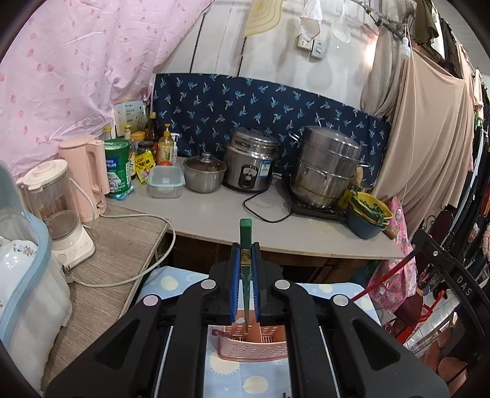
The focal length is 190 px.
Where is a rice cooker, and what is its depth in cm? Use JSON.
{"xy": [250, 154], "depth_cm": 76.0}
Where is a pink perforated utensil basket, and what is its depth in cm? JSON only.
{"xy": [271, 347], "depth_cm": 23.7}
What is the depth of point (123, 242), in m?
0.418
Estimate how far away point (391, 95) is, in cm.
76.5
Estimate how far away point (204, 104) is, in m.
0.916
